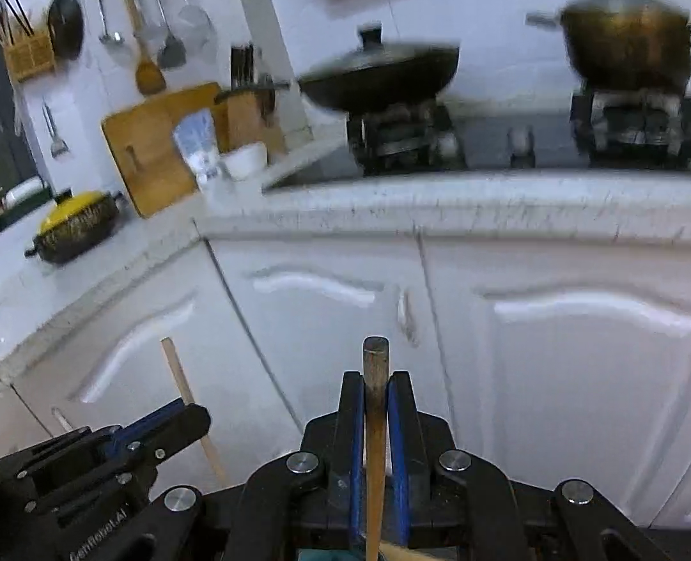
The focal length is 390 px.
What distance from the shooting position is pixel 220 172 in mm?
933

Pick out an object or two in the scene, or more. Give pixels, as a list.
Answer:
- darker wooden chopstick (376,445)

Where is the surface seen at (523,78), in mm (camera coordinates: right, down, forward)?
(402, -467, 750)

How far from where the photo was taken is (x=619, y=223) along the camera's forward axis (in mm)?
306

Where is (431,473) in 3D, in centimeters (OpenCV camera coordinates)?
(1.8, 4.3, 7.8)

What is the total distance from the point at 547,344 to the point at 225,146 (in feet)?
2.960

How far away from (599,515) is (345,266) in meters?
0.522

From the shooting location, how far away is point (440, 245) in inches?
18.25

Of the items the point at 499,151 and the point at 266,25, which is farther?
the point at 266,25

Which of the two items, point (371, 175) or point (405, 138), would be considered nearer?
point (371, 175)

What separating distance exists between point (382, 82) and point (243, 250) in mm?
374

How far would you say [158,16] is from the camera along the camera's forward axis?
0.794 meters

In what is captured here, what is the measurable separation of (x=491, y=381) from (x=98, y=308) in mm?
624

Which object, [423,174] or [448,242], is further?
[423,174]

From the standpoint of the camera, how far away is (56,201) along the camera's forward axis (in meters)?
0.777

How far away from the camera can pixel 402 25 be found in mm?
821

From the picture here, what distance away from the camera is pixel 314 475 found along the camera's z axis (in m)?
0.077

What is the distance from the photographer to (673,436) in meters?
0.397
